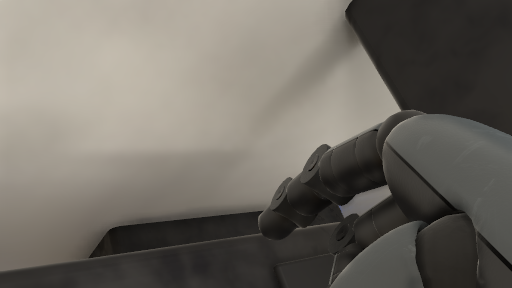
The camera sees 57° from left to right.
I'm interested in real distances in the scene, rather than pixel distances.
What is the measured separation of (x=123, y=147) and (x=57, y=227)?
0.202 meters

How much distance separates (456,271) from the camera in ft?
0.254

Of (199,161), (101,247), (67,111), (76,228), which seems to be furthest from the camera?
(101,247)

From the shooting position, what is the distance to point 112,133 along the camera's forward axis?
51.3 cm

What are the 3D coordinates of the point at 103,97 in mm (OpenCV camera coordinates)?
(-147, -45, 456)

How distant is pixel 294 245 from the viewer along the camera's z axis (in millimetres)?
492

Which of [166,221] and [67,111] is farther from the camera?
[166,221]

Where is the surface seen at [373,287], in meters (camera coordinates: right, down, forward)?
(0.021, 0.026, 0.085)

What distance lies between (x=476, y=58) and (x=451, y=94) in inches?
1.31

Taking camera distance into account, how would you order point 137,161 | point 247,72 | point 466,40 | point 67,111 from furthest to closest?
point 137,161 → point 247,72 → point 67,111 → point 466,40

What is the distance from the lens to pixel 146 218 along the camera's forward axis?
742 mm

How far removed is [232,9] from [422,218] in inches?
13.74

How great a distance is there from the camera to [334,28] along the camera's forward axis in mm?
493

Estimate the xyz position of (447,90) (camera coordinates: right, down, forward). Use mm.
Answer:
(156, -44, 386)

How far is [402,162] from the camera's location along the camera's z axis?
0.110m

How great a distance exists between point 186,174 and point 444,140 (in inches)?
22.66

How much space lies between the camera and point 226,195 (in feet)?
2.552

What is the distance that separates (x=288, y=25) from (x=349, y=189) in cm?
32.9

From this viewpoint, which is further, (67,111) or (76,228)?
(76,228)

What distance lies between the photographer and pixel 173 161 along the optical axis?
615mm

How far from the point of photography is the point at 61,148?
503 millimetres

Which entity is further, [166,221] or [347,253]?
[166,221]
